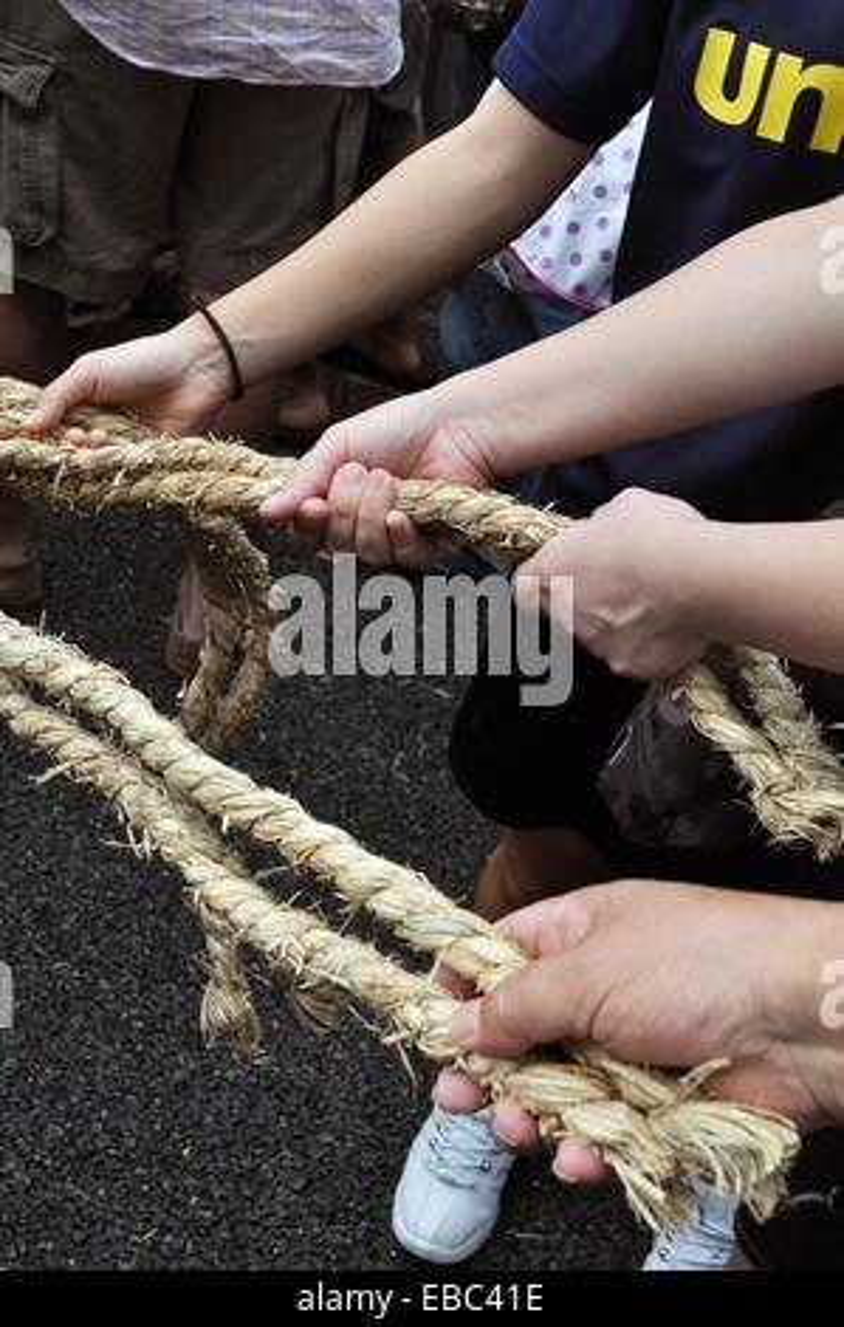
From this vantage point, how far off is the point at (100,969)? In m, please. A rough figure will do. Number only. 2.4
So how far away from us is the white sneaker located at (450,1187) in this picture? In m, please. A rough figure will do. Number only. 2.2
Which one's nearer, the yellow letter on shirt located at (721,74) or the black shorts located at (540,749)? yellow letter on shirt
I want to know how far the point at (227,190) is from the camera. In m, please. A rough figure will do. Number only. 2.6
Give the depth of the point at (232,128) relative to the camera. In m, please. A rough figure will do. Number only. 2.6
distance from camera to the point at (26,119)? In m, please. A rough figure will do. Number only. 2.5
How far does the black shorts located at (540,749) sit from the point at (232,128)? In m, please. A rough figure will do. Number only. 0.9
